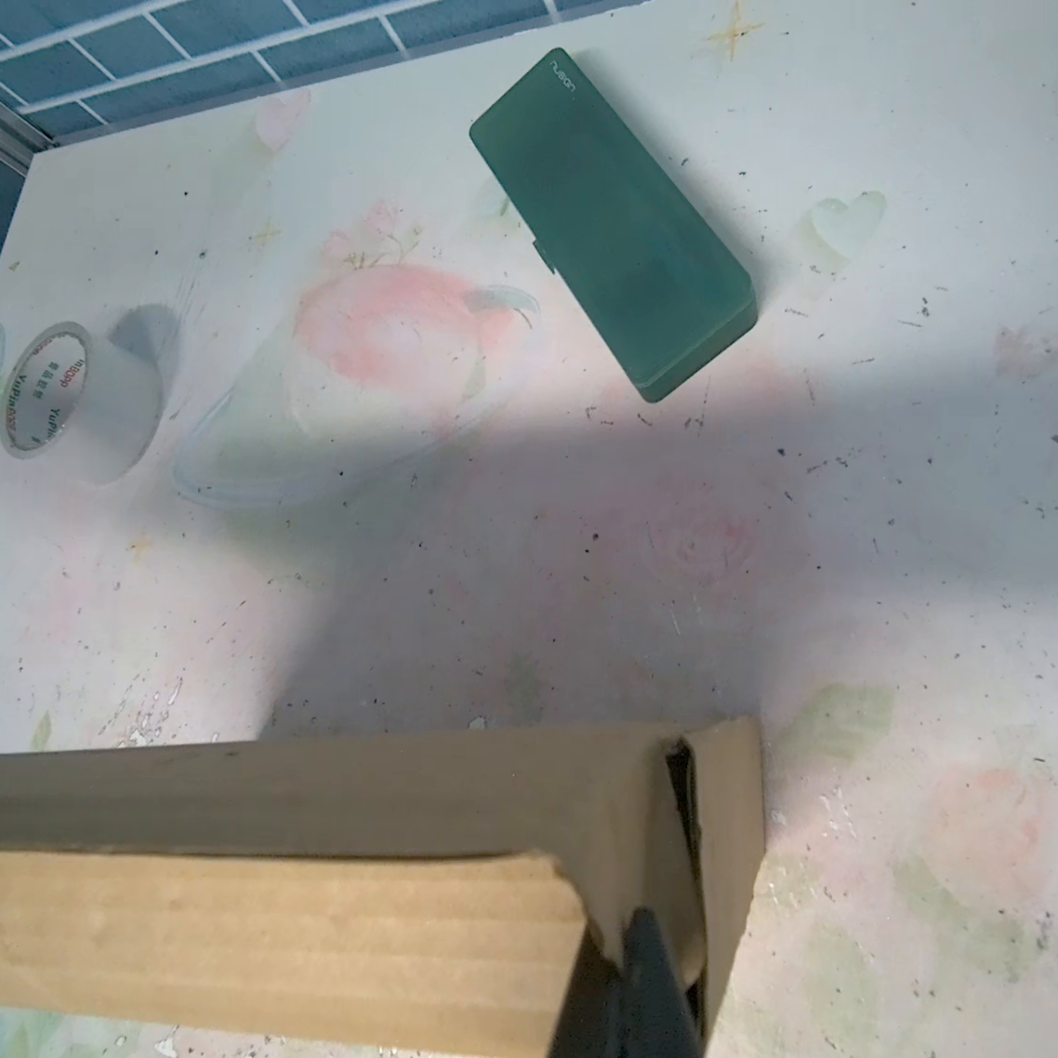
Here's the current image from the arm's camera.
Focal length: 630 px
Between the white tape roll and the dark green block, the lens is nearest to the dark green block.
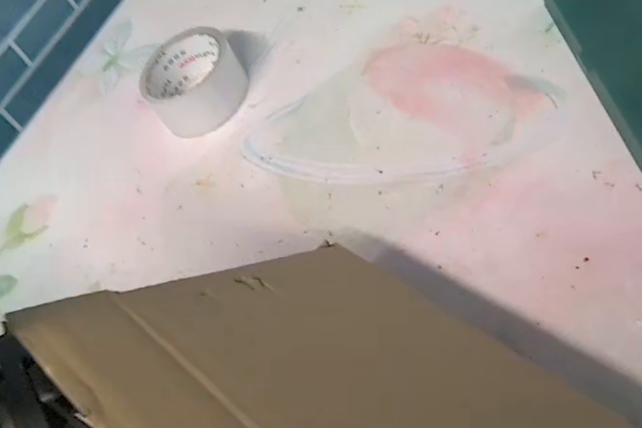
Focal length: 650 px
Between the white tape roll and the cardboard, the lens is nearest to the cardboard.
